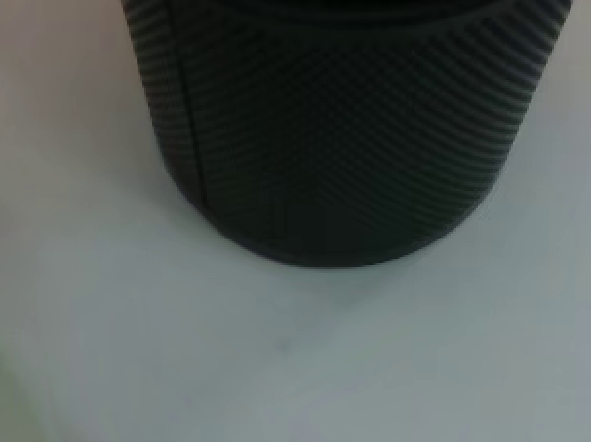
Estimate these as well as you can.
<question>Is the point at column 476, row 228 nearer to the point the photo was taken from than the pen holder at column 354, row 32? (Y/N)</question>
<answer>N</answer>
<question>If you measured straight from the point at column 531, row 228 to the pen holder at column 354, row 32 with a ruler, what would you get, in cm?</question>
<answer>about 10.8 centimeters</answer>
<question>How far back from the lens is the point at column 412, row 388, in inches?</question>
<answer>about 9.4 inches</answer>
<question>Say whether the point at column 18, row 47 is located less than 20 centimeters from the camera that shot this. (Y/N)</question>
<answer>N</answer>
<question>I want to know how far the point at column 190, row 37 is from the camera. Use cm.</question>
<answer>about 17.5 centimeters</answer>
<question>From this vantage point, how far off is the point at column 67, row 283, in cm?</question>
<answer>about 24.7 centimeters</answer>
